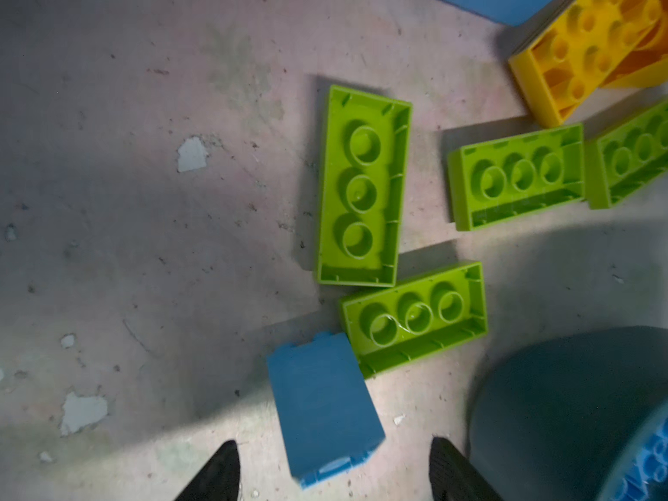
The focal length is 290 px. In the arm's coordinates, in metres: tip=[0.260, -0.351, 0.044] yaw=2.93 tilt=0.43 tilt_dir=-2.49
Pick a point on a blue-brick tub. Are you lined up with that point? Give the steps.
Blue-brick tub: at (559, 405)
Where the gripper would land: (332, 450)
Gap right in the picture ≈ 0.088 m
Gap up in the picture ≈ 0.004 m
Picture right, in the arm's axes = (cos(yaw), sin(yaw)) = (cos(2.93), sin(2.93)) = (-0.978, 0.210)
Picture up, in the arm's axes = (-sin(yaw), cos(yaw)) = (-0.210, -0.978)
Move = gap right × picture right + gap up × picture up = 0.088 × (-0.978, 0.210) + 0.004 × (-0.210, -0.978) = (-0.087, 0.015) m
Target = tip + move = (0.260, -0.351) + (-0.087, 0.015) = (0.173, -0.336) m
Length of the move = √((-0.087)² + 0.015²) = 0.088 m
Lined up (within 0.02 m)? 0.088 ≥ 0.02, so no
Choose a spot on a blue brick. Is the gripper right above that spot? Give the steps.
Blue brick: at (324, 405)
Where the gripper would land: (332, 450)
Gap right in the picture ≈ -0.001 m
Gap up in the picture ≈ 0.010 m
Picture right, in the arm's axes = (cos(yaw), sin(yaw)) = (cos(2.93), sin(2.93)) = (-0.978, 0.210)
Picture up, in the arm's axes = (-sin(yaw), cos(yaw)) = (-0.210, -0.978)
Move = gap right × picture right + gap up × picture up = -0.001 × (-0.978, 0.210) + 0.010 × (-0.210, -0.978) = (-0.001, -0.010) m
Target = tip + move = (0.260, -0.351) + (-0.001, -0.010) = (0.259, -0.361) m
Length of the move = √((-0.001)² + (-0.010)²) = 0.010 m
Lined up (within 0.02 m)? 0.010 < 0.02, so yes
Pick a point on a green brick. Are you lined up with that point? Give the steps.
Green brick: at (415, 315)
Where the gripper would land: (332, 450)
Gap right in the picture ≈ 0.044 m
Gap up in the picture ≈ 0.032 m
Picture right, in the arm's axes = (cos(yaw), sin(yaw)) = (cos(2.93), sin(2.93)) = (-0.978, 0.210)
Picture up, in the arm's axes = (-sin(yaw), cos(yaw)) = (-0.210, -0.978)
Move = gap right × picture right + gap up × picture up = 0.044 × (-0.978, 0.210) + 0.032 × (-0.210, -0.978) = (-0.050, -0.022) m
Target = tip + move = (0.260, -0.351) + (-0.050, -0.022) = (0.210, -0.373) m
Length of the move = √((-0.050)² + (-0.022)²) = 0.055 m
Lined up (within 0.02 m)? 0.055 ≥ 0.02, so no
